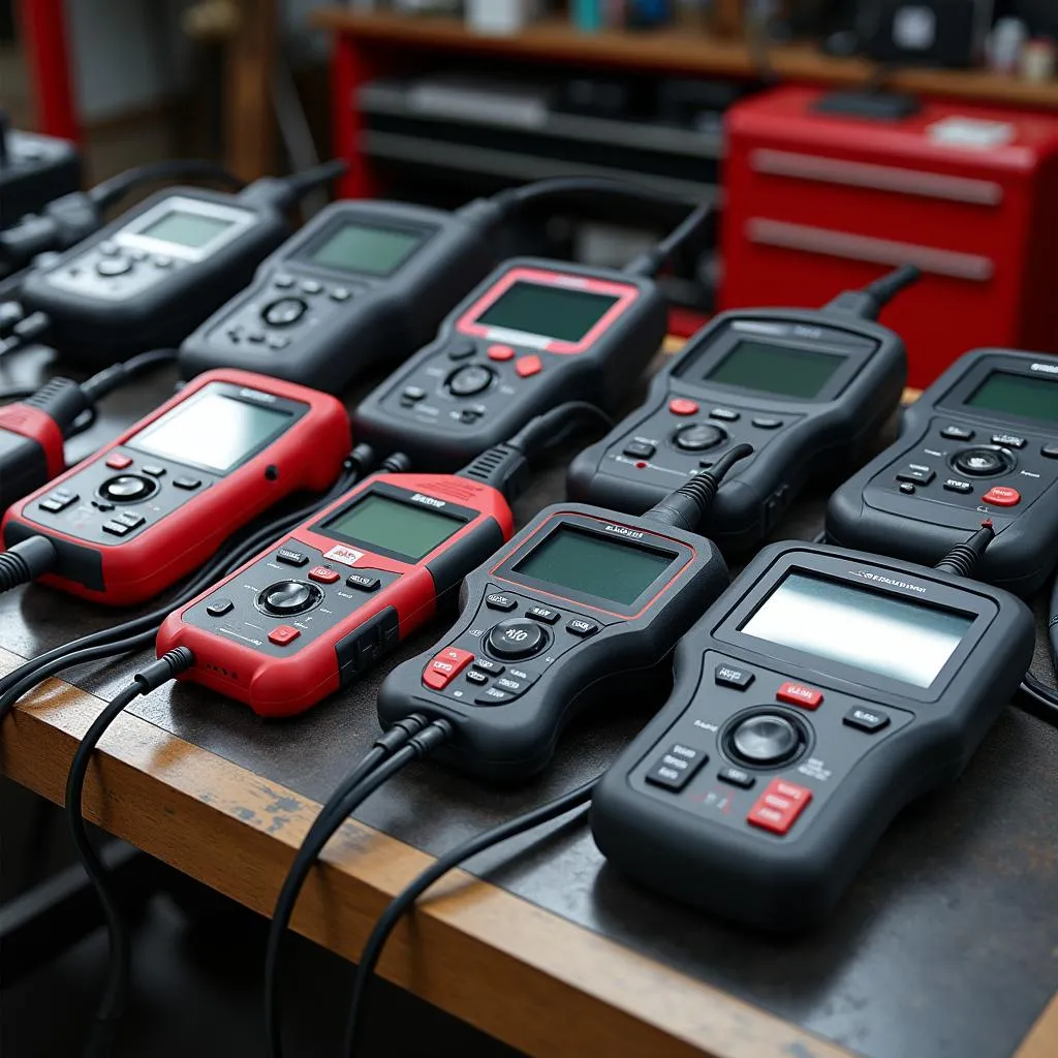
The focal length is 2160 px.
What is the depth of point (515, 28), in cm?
212.9
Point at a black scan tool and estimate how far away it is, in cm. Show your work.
Pixel: (806, 729)
Endpoints: (631, 878), (987, 538)
Size in the image = sqrt((987 - 631)**2 + (878 - 538)**2) = 492 px
True size ~ 15.7 cm
Depth = focal length * true size / size in the image = 2160 * 15.7 / 492 = 68.9 cm
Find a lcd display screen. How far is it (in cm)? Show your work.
Pixel: (861, 628)
Endpoints: (758, 610), (958, 646)
Size in the image = sqrt((958 - 758)**2 + (646 - 610)**2) = 203 px
True size ~ 6.8 cm
Depth = focal length * true size / size in the image = 2160 * 6.8 / 203 = 72.4 cm
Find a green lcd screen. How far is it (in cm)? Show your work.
Pixel: (596, 564)
Endpoints: (522, 560), (663, 570)
Size in the image = sqrt((663 - 522)**2 + (570 - 560)**2) = 141 px
True size ~ 5.1 cm
Depth = focal length * true size / size in the image = 2160 * 5.1 / 141 = 78.1 cm
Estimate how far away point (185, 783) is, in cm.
73.6
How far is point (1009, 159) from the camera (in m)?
1.64
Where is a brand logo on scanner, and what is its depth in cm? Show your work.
Pixel: (888, 581)
Endpoints: (851, 571), (925, 590)
Size in the image = sqrt((925 - 851)**2 + (590 - 571)**2) = 76 px
True size ~ 2.6 cm
Depth = focal length * true size / size in the image = 2160 * 2.6 / 76 = 73.9 cm
